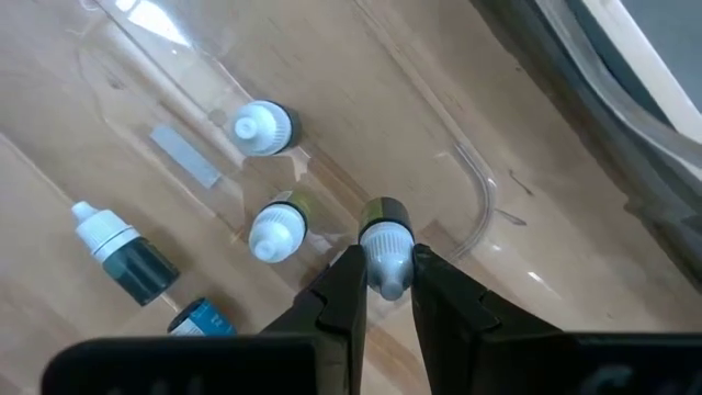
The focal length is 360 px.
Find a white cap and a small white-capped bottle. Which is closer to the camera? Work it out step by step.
White cap: pixel (103, 230), depth ≈ 13.7 cm
Small white-capped bottle: pixel (386, 239), depth ≈ 10.1 cm
Depths: 10.1 < 13.7
Closer: small white-capped bottle
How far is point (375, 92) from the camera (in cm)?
14.5
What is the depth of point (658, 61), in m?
0.145
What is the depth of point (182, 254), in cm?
15.8
